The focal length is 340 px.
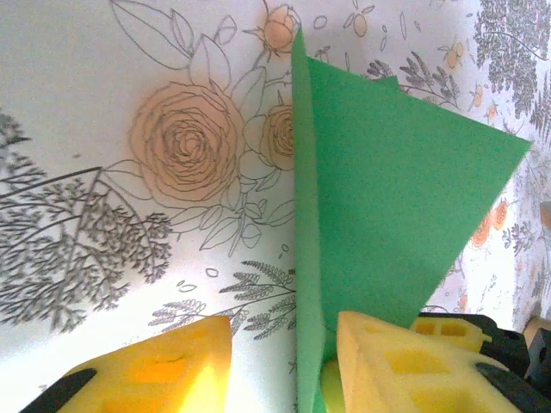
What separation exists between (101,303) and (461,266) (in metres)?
0.258

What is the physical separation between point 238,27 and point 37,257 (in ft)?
0.310

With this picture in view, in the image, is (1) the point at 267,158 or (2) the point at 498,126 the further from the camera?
(2) the point at 498,126

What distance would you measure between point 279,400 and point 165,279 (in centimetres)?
8.9

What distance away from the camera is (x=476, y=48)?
22.4cm

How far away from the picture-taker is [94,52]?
0.294ft

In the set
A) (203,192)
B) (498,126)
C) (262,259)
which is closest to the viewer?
(203,192)

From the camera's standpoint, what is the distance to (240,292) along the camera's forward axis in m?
0.133

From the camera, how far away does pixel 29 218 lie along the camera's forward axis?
87 millimetres

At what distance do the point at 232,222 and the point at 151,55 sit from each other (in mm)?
61

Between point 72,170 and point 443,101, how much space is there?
0.205 metres

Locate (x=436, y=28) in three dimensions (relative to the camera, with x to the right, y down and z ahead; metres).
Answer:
(0.091, -0.102, 0.191)

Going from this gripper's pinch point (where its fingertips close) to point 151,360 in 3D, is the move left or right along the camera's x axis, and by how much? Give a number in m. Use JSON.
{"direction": "left", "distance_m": 0.029}

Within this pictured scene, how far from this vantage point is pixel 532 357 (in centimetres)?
13.8

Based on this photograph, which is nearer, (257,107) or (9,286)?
(9,286)

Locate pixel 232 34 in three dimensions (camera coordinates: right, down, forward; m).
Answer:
(-0.016, -0.059, 0.114)

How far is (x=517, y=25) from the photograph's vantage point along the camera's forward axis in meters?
0.260

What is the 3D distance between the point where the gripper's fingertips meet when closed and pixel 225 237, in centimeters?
4.4

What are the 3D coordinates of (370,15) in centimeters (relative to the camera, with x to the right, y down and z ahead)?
(4.3, -8.9, 15.5)

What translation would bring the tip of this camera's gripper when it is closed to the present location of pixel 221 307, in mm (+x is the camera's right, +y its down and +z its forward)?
(-24, 4, 35)

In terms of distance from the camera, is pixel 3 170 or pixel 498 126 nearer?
pixel 3 170

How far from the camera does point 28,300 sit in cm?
8.9

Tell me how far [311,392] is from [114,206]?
0.113 metres

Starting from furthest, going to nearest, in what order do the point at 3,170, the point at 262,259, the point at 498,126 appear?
the point at 498,126, the point at 262,259, the point at 3,170

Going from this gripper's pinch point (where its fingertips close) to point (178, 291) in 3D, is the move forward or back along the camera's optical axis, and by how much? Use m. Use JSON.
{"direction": "forward", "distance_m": 0.023}

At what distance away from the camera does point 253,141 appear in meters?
0.126

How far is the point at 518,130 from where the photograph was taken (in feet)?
0.971
